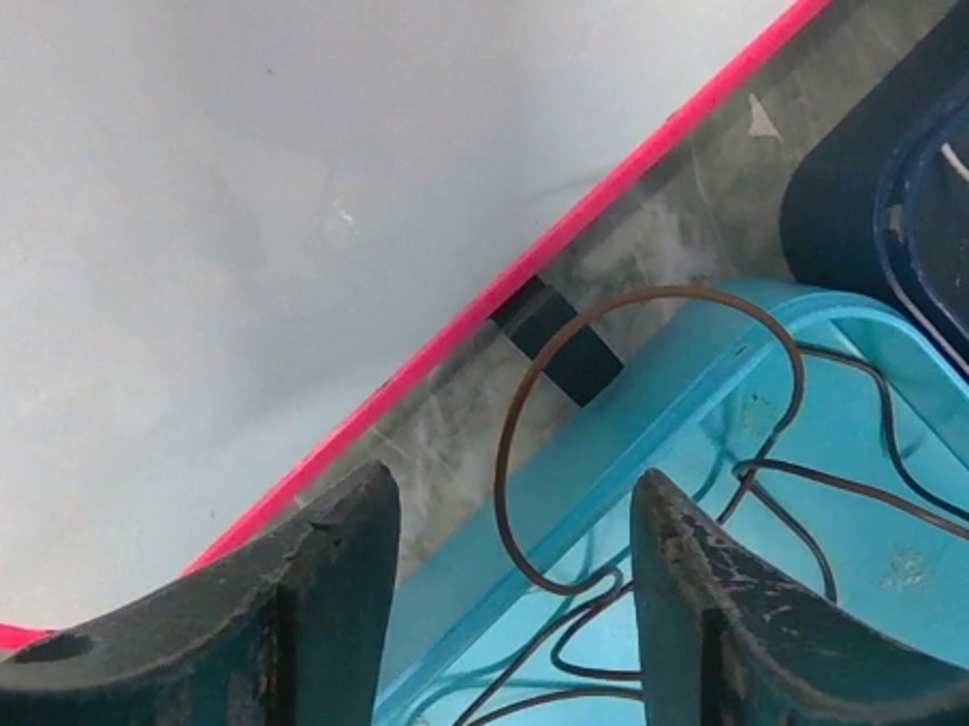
If only the left half of the picture were blacked out, would the navy tray at column 901, row 238 be mostly blacked out too? no
Is more or less of the navy tray at column 901, row 238 found on the photo's right half than on its left half? more
Does the whiteboard at column 122, row 131 come before or after the image centre in a left-to-right scan? before
